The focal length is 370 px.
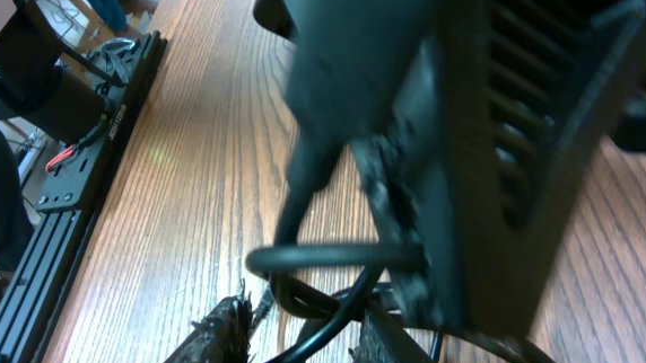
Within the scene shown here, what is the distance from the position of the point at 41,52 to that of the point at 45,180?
0.440ft

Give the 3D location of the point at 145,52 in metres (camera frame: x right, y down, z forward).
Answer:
(-0.219, -0.159, 0.439)

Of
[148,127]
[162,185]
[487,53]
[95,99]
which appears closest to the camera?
[487,53]

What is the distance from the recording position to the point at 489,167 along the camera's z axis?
2.01 inches

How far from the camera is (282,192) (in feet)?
0.917

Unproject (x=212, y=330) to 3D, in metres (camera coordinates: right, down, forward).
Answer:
(-0.022, 0.030, 0.071)

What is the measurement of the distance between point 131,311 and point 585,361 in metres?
0.287

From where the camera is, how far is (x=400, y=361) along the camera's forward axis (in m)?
0.063

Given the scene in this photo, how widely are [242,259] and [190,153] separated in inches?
5.27

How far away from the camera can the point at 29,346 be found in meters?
0.278

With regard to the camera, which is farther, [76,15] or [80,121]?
[76,15]

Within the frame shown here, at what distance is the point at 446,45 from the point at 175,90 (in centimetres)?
40.9

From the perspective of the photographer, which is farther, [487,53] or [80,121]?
[80,121]

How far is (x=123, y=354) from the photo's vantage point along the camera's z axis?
258 millimetres

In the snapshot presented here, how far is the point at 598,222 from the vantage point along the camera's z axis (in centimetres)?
19.4

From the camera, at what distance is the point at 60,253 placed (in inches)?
12.26

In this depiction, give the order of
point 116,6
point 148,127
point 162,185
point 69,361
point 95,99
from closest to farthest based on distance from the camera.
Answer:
1. point 69,361
2. point 162,185
3. point 95,99
4. point 148,127
5. point 116,6

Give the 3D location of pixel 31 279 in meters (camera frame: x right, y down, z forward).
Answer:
(-0.260, 0.087, 0.311)

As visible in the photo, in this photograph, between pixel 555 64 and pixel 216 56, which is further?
pixel 216 56

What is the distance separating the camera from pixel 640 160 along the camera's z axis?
0.201 m

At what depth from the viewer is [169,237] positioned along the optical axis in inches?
11.74

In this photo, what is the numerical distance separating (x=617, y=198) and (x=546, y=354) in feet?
0.296
